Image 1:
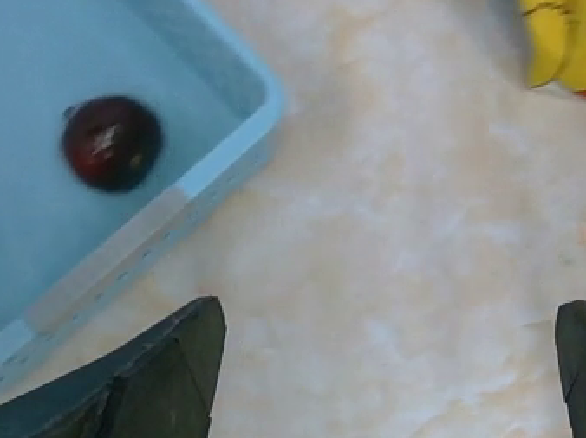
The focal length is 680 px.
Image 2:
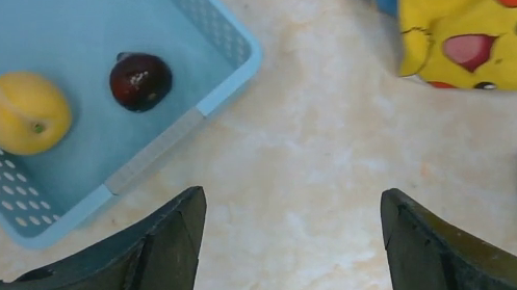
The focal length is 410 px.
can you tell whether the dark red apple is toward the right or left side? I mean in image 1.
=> Left.
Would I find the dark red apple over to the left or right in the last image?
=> Left.
